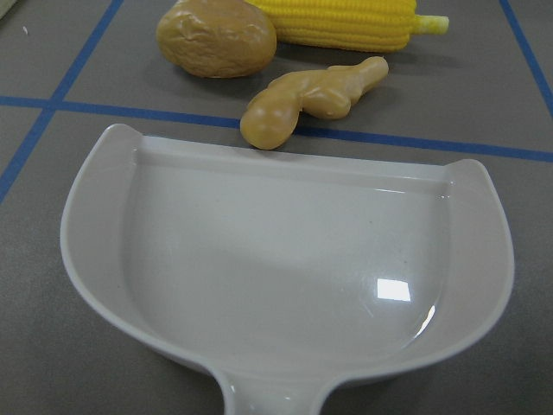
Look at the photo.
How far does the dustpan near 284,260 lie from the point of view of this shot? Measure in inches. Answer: about 9.3 inches
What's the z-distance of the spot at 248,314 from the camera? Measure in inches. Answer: about 8.6 inches
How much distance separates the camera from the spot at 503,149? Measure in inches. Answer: about 11.9 inches
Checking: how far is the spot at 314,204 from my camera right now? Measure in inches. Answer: about 10.3 inches
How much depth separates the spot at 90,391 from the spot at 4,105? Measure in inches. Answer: about 4.3 inches
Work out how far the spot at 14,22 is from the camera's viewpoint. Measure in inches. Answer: about 14.4 inches
